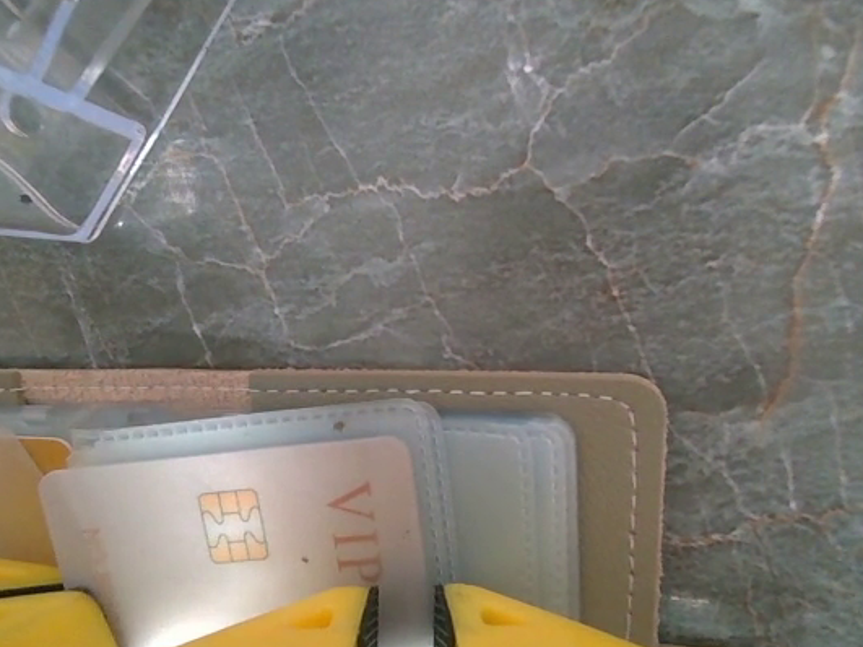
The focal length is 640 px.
(1) After a top-bottom mirror of this image, would the credit card at (286,525) sit in the left or right half?
Solution: left
(2) To get the card holder at (620,477) out of the picture by the longest sideways route, do I slide it left or right?
Solution: left
